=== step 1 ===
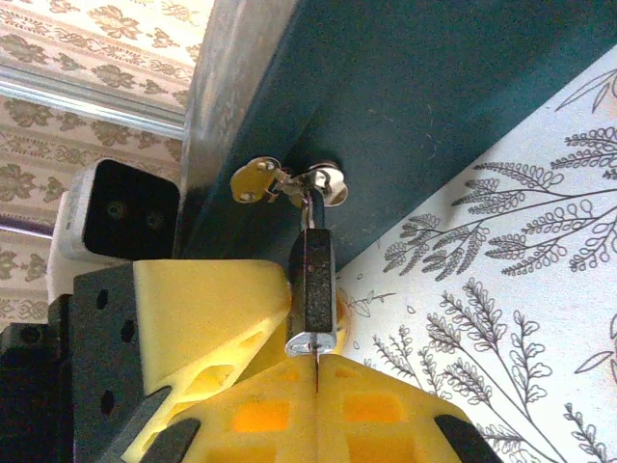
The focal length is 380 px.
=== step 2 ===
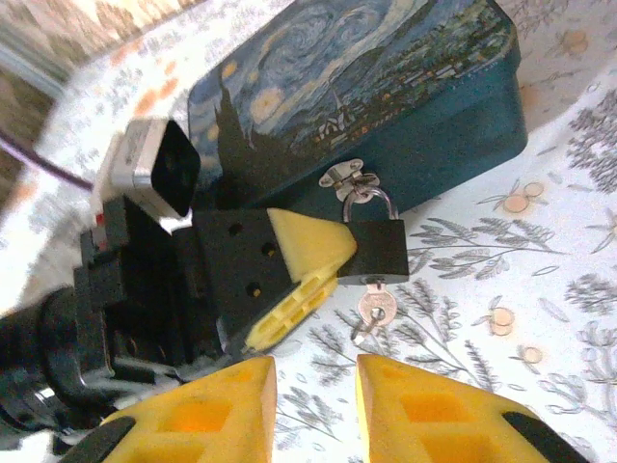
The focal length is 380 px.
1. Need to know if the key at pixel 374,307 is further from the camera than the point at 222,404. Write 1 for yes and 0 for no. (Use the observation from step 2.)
1
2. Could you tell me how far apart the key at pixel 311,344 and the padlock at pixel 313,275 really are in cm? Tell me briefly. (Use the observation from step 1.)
Somewhere around 1.7 cm.
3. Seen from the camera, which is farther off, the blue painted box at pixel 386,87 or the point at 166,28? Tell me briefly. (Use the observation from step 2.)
The point at 166,28.
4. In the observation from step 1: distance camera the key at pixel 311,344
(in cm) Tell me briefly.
Somewhere near 9.0 cm.
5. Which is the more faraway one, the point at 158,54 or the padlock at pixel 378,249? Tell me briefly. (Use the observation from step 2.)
The point at 158,54.
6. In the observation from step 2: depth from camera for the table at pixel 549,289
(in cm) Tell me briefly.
Roughly 17.4 cm from the viewpoint.
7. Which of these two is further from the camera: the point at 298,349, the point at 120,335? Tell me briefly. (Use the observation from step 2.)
The point at 298,349 lies farther out.
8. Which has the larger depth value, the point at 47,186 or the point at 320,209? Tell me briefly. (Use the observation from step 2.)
It would be the point at 47,186.
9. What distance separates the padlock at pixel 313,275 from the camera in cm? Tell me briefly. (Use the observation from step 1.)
It's roughly 9.2 cm from the lens.
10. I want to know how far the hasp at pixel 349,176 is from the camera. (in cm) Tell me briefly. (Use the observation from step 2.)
About 18.0 cm from the camera.
